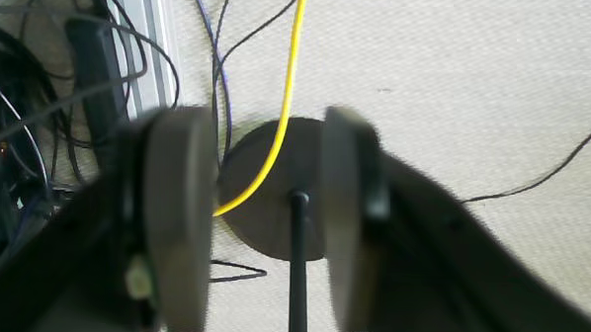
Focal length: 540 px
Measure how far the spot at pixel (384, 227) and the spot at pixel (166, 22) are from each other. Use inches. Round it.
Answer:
My estimate is 24 in.
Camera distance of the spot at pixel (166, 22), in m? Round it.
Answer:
About 0.64 m.
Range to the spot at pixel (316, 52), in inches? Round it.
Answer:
The depth is 26 in.
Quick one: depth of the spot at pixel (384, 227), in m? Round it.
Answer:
Depth: 0.09 m.
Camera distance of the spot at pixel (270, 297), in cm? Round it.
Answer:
Estimated at 83 cm.
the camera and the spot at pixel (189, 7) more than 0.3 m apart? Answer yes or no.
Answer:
yes
